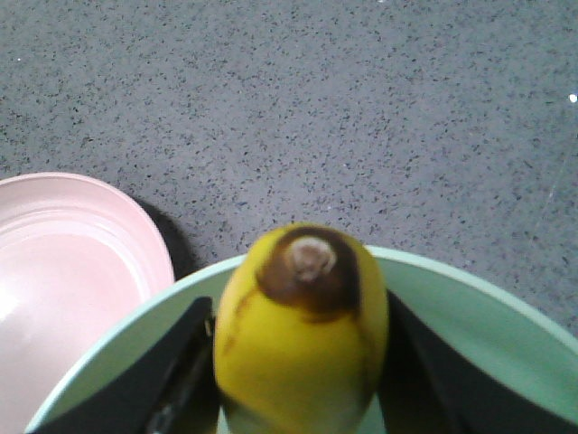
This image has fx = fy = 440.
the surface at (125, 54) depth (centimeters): 35.4
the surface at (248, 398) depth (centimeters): 8.1
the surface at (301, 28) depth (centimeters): 34.0
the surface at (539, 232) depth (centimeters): 24.2
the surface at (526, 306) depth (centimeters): 13.4
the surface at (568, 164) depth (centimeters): 25.8
